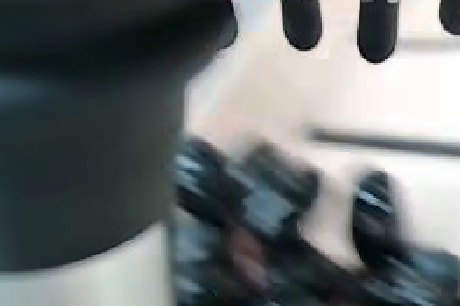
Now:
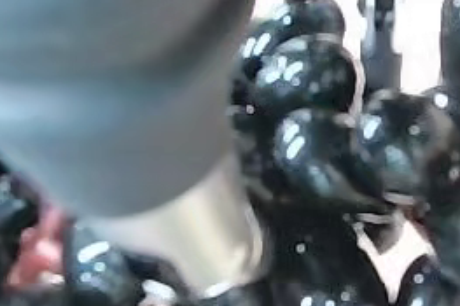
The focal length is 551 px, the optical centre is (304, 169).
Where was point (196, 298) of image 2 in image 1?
on the gripper
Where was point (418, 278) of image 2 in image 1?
on the gripper
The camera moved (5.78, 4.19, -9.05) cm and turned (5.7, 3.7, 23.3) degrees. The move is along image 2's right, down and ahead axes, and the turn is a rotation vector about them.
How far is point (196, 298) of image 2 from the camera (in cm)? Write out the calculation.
Same point in image 1: it moves with the camera, so can't triangulate
Depth by eye ≈ 7.0 cm
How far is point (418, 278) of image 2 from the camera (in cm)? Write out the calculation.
Same point in image 1: it moves with the camera, so can't triangulate
Depth by eye ≈ 7.7 cm
